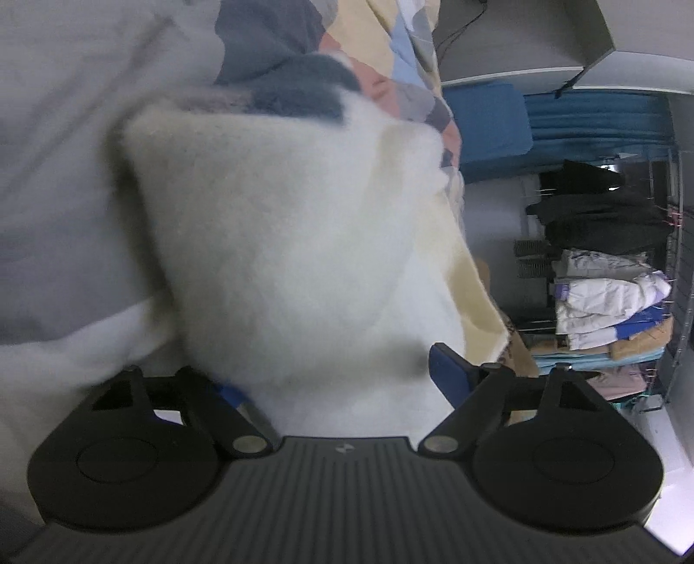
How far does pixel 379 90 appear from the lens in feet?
1.22

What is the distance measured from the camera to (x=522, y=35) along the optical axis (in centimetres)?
101.6

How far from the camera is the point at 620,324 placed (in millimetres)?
1163

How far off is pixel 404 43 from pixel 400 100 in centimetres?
14.5

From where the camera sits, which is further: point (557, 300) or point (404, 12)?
point (557, 300)

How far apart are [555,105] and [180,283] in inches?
95.92

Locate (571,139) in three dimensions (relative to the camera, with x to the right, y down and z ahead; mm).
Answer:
(1555, -919, 1701)

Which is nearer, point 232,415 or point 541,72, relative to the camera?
point 232,415

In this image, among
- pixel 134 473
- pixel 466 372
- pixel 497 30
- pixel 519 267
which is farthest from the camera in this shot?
pixel 519 267

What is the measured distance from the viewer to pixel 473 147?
4.444 feet

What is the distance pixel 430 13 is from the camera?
57.8 centimetres

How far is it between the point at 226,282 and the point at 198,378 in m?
0.03

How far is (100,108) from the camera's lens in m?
0.07

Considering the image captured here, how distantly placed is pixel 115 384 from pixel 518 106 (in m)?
1.64

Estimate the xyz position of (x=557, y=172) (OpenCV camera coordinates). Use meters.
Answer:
(1.345, -0.634, 1.686)

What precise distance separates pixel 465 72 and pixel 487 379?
1.56 m

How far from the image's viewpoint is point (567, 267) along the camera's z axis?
1.50 metres

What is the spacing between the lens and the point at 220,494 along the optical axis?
4.3 centimetres

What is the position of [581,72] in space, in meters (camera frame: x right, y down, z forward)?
(1.150, -0.976, 1.036)

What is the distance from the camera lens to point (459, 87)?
1.27 metres

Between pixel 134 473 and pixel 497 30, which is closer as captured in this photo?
pixel 134 473

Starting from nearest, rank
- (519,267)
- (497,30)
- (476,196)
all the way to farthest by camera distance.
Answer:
(497,30) < (519,267) < (476,196)

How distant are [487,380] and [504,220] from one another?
7.988 feet
